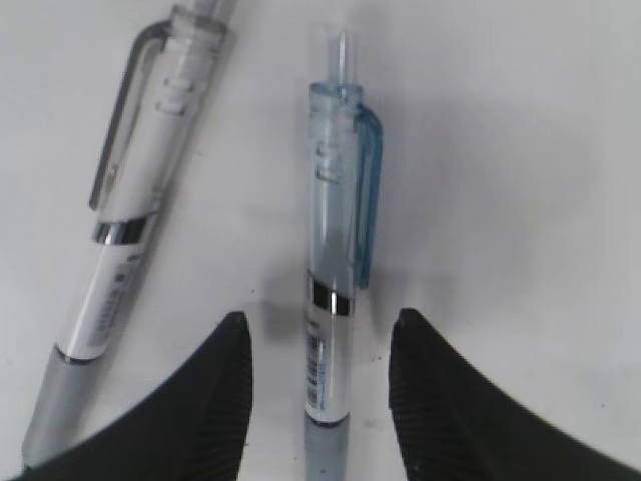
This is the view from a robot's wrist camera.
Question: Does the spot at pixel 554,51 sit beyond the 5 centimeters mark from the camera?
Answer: yes

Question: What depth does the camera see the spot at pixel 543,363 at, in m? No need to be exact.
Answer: That's 0.13 meters.

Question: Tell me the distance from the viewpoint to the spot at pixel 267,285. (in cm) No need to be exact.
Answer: Depth: 12 centimeters.

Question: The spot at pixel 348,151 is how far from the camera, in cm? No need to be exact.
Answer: The depth is 10 centimeters.

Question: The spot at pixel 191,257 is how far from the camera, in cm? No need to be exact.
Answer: Around 12 centimeters.

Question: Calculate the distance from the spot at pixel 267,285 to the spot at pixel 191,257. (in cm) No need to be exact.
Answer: Approximately 2 centimeters.

